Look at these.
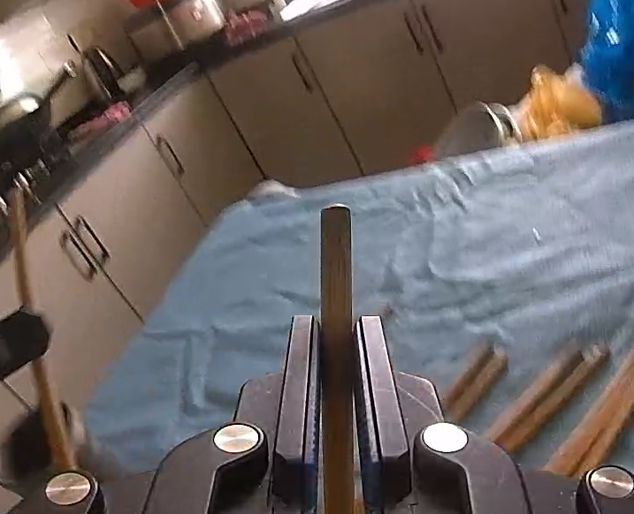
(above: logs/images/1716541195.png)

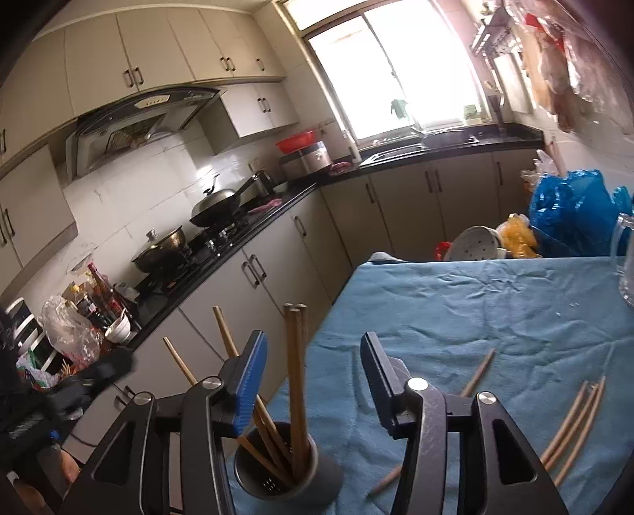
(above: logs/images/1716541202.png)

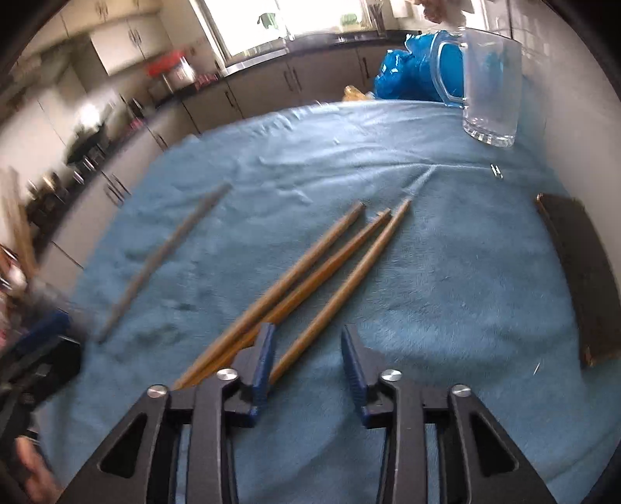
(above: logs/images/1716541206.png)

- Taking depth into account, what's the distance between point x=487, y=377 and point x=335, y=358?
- 9.1 cm
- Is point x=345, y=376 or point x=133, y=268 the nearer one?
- point x=345, y=376
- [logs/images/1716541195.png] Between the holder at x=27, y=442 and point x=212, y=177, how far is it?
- 138.7 cm
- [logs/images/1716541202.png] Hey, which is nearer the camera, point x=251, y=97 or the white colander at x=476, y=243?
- the white colander at x=476, y=243
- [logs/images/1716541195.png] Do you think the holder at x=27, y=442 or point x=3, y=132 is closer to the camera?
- the holder at x=27, y=442
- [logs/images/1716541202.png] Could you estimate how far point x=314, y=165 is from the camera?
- 143.5 cm
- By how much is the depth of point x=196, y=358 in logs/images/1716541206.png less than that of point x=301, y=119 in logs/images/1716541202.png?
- 164.1 cm
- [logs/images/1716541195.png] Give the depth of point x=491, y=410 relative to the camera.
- 32.5 cm
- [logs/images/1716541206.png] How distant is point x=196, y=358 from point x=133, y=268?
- 16.1 cm
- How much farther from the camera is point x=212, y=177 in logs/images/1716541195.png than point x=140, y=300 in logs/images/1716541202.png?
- 71.8 cm
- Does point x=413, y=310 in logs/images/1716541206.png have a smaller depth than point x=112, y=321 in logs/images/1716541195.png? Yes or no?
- yes
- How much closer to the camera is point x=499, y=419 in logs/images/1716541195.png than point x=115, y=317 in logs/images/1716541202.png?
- 41.5 cm
